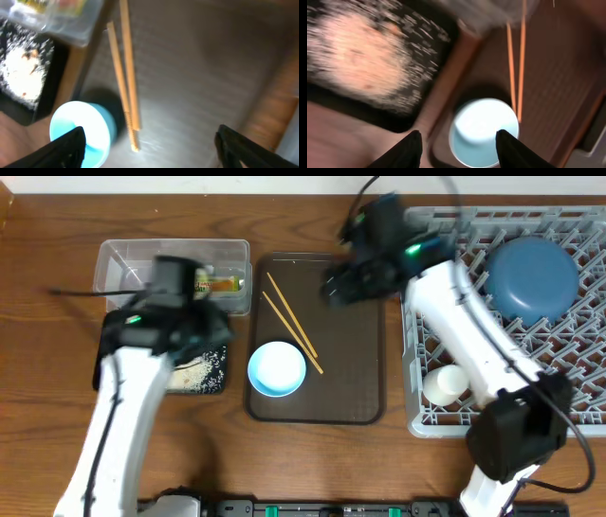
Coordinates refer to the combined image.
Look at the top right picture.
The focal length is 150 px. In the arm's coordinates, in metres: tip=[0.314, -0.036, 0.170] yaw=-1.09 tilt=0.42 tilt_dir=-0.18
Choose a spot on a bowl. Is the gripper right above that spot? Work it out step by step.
Bowl: at (482, 126)
Where the gripper would land: (430, 91)
Offset right in the image ≈ 0.098 m
Offset up in the image ≈ -0.071 m
Image right, in the arm's axes = (cos(yaw), sin(yaw)) = (cos(-1.09), sin(-1.09)) = (0.462, -0.887)
Image up, in the arm's axes = (-sin(yaw), cos(yaw)) = (0.887, 0.462)
Move = offset right · image right + offset up · image up = 0.098 · (0.462, -0.887) + (-0.071) · (0.887, 0.462) = (-0.018, -0.120) m
Goal = tip + move = (0.314, -0.036) + (-0.018, -0.120) = (0.296, -0.156) m
Distance to move = √((-0.018)² + (-0.120)²) = 0.121 m
Lined up (within 0.02 m)? 0.121 ≥ 0.02, so no
